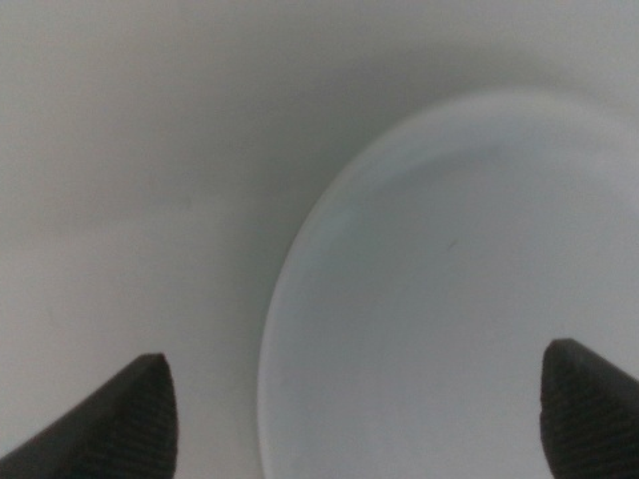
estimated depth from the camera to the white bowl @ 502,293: 21.9 cm
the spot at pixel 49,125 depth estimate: 19.2 cm
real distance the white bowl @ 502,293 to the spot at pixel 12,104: 17.5 cm
